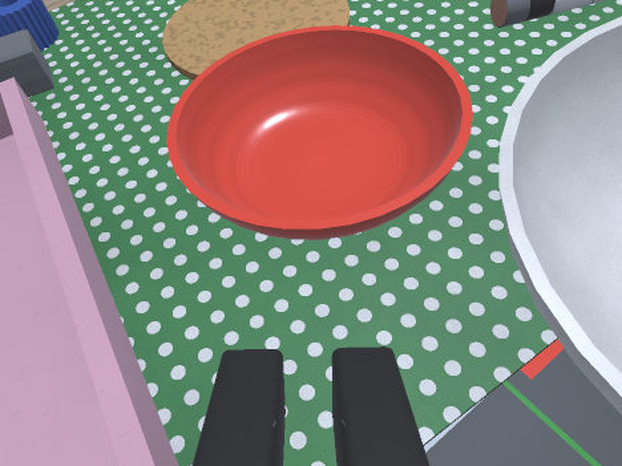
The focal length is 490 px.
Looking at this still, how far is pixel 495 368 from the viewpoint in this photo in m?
0.127

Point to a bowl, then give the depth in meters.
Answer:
(319,130), 0.183 meters

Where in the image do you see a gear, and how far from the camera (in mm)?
[19, 15], 232 mm

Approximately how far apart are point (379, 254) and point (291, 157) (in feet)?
0.165

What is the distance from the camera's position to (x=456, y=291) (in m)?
0.142

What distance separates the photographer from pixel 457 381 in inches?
4.95

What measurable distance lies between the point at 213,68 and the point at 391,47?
64 millimetres

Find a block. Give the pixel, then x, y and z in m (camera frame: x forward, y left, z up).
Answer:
(17,63), at (0.210, 0.127, 0.074)

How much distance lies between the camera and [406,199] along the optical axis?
0.130 m

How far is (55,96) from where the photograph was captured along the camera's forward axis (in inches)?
8.72

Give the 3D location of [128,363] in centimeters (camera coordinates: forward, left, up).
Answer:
(12.5, 4.8, -3.4)

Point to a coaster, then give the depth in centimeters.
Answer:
[247, 16], 23.8 centimeters

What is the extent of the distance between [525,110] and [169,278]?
11.3 cm

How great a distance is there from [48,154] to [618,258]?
0.190 meters

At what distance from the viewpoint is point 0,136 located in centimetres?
20.0

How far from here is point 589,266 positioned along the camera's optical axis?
13.4 cm

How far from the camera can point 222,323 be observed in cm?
14.2

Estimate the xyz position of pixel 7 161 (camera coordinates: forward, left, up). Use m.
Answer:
(0.193, 0.122, 0.029)
